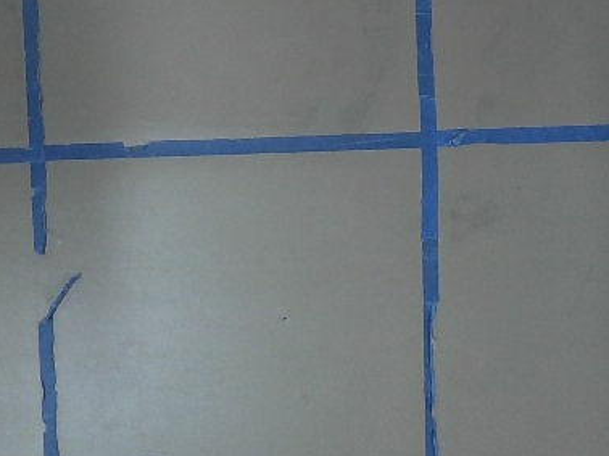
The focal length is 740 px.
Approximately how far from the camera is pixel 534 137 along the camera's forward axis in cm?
45.8

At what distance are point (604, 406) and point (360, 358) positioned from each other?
0.159 meters

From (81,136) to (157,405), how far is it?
0.587ft

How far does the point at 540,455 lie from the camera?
1.569 ft

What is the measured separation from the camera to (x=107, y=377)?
0.491m

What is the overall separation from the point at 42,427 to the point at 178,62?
9.93 inches

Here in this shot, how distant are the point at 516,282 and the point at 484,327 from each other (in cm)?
3.5

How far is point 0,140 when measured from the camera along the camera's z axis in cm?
47.9

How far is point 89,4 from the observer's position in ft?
1.529

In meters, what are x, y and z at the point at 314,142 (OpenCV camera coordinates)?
(0.007, -0.054, 0.467)

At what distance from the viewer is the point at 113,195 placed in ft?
1.568

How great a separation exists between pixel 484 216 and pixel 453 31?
11.7 cm

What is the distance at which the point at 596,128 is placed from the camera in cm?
45.4

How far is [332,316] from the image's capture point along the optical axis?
0.477 m

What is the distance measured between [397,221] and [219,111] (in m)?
0.131

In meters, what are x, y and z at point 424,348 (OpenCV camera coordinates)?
(0.077, 0.077, 0.476)

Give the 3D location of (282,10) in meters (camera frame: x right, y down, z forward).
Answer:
(-0.014, -0.135, 0.459)

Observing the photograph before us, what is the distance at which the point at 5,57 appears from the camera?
1.552ft

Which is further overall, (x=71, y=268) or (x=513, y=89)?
(x=71, y=268)
